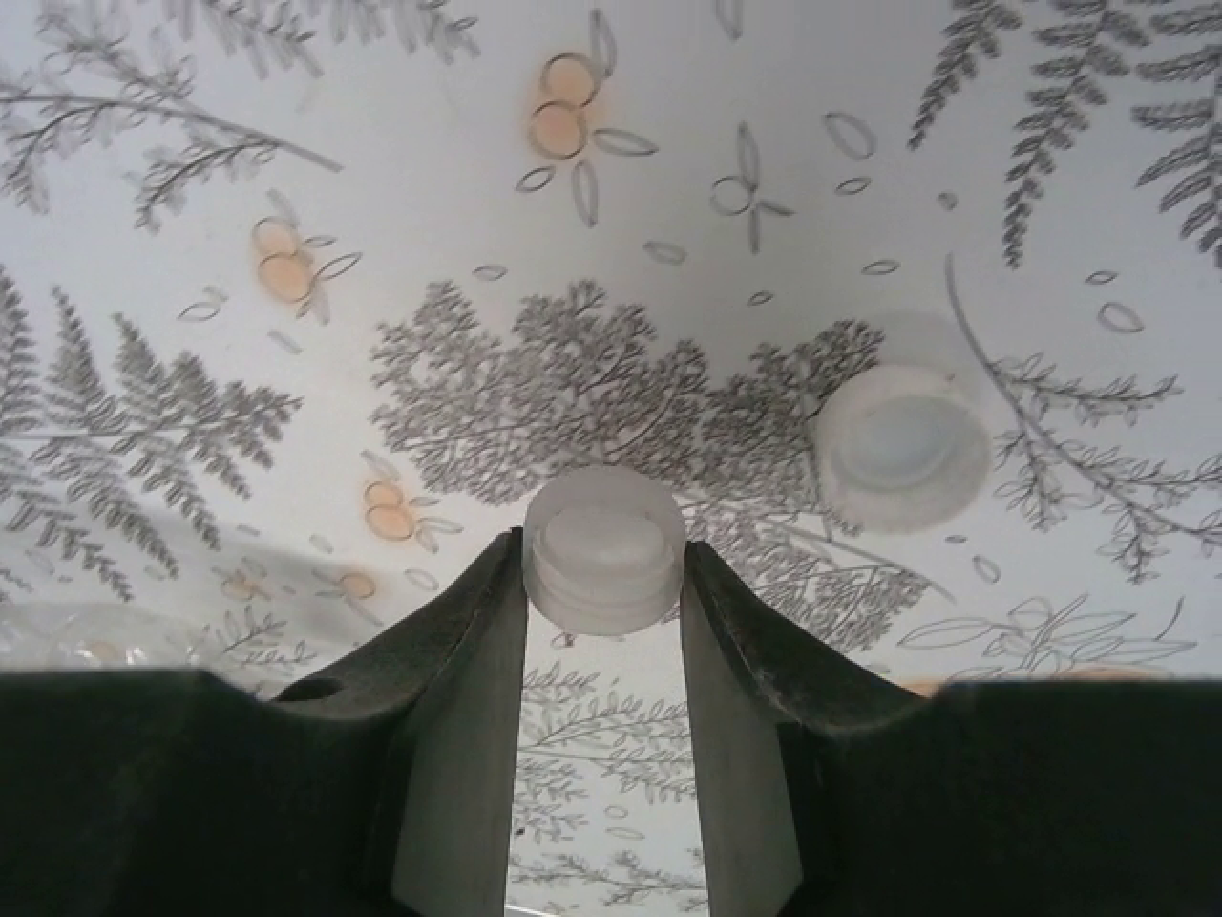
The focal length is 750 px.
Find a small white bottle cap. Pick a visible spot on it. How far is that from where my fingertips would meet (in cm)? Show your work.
Where the fingertips would meet: at (605, 552), depth ≈ 14.9 cm
Small white bottle cap: at (604, 533), depth ≈ 13.8 cm
Ahead = object depth - fingertip depth = 13.8 - 14.9 = -1.1 cm
Right of the fingertips ≈ 0.0 cm
Down from the fingertips ≈ -0.5 cm
Total distance = sqrt(ahead^2 + right^2 + down^2) = sqrt((-1.1)^2 + 0.0^2 + (-0.5)^2) = 1.2 cm
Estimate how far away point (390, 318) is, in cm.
14.8
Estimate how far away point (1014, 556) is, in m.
0.162
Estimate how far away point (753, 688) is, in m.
0.075
